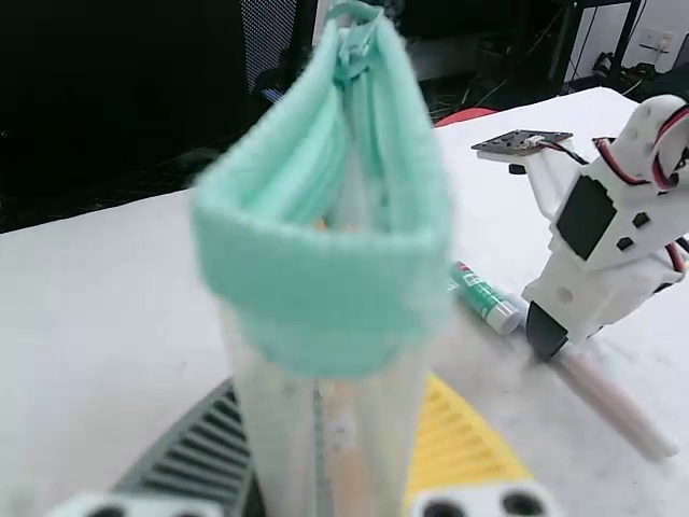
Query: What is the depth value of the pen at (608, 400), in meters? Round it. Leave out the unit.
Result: 0.28
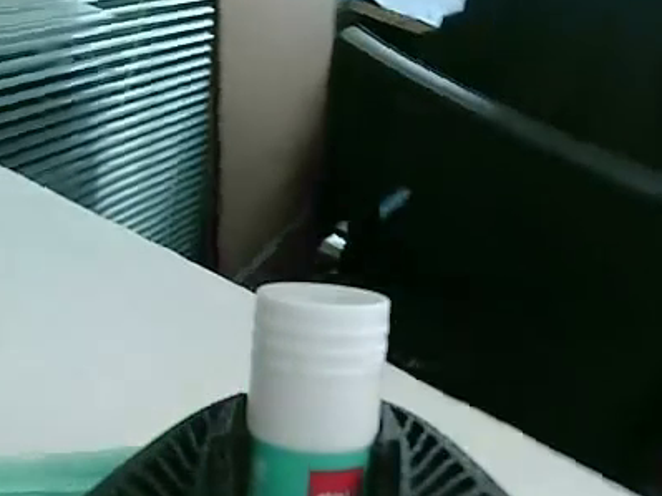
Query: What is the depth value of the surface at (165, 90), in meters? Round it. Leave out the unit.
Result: 1.28
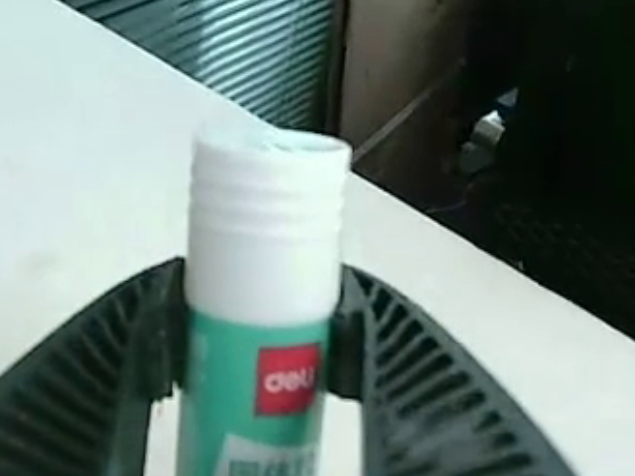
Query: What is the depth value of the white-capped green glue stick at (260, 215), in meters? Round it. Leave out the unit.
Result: 0.13
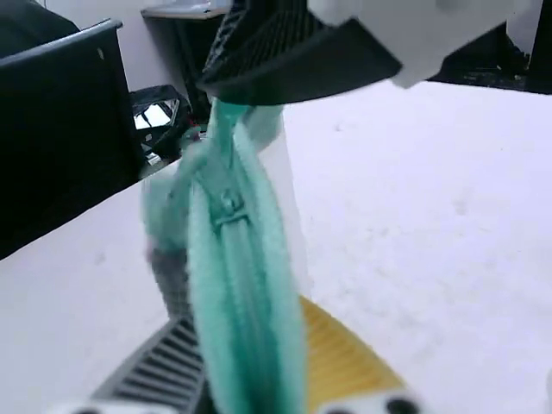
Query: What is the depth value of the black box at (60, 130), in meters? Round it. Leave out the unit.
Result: 0.69
